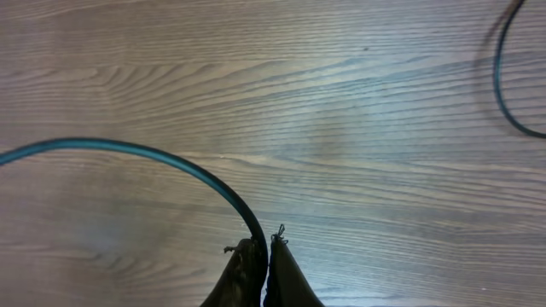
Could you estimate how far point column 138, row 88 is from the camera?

Around 15.4 inches.

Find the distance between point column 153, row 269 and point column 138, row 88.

Around 10.4 inches.

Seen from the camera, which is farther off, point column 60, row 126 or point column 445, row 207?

Point column 60, row 126.

